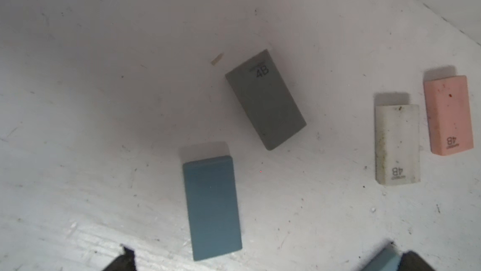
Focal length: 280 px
If the dark eraser at column 255, row 80 were pushed directly away from the pink eraser at column 448, row 118, would it move to the left or right in the image? -> left
If the arm is centered on the dark eraser at column 255, row 80 and needs to be centered on the pink eraser at column 448, row 118, does it move left or right in the camera view? -> right
Fill the blank with left or right so the sentence is correct for the camera view: 'The gripper is not to the ___ of the white eraser at column 395, row 118.' -> right
